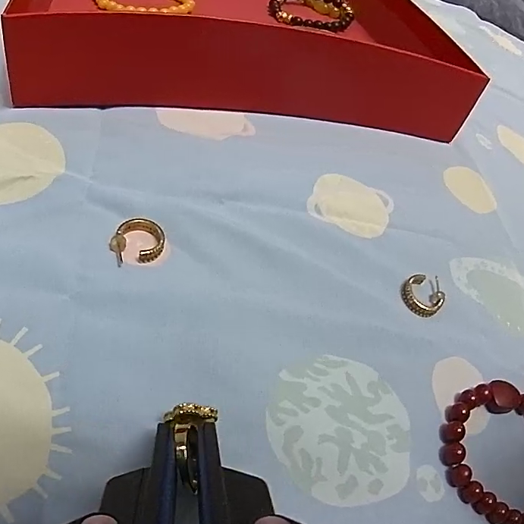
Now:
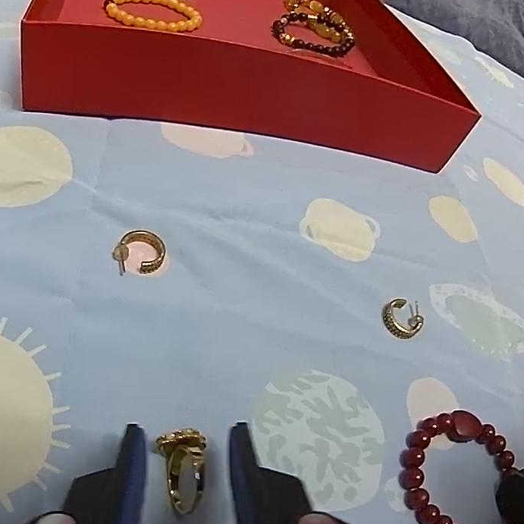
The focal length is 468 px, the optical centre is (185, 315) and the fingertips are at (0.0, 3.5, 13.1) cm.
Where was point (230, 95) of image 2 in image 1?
[228, 75]
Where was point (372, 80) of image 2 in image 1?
[376, 49]
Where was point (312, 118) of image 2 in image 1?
[315, 93]
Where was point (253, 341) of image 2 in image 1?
[263, 327]
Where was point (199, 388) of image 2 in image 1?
[207, 380]
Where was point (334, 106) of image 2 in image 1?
[338, 79]
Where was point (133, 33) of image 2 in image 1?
[122, 18]
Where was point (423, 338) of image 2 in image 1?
[445, 316]
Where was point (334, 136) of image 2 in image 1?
[339, 111]
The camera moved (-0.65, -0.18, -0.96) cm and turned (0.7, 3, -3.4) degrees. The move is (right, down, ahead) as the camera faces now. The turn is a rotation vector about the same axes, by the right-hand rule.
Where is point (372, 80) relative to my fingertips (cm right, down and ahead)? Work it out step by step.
Match in image 1: (376, 49)
Lens distortion: too large to triangulate
Depth ≈ 18.9 cm
Right of the camera ≈ 8.9 cm
Down from the camera ≈ -11.1 cm
Offset = (right, down, depth) - fingertips = (8.9, -11.1, 18.9) - (0.0, 3.5, 13.1) = (8.9, -14.6, 5.8) cm
Would closing now pinch that exact spot? no
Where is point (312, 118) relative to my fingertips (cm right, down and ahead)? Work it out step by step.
Match in image 1: (315, 93)
Lens distortion: too large to triangulate
Depth ≈ 21.1 cm
Right of the camera ≈ 6.3 cm
Down from the camera ≈ -9.7 cm
Offset = (right, down, depth) - fingertips = (6.3, -9.7, 21.1) - (0.0, 3.5, 13.1) = (6.3, -13.2, 8.0) cm
Would closing now pinch that exact spot? no
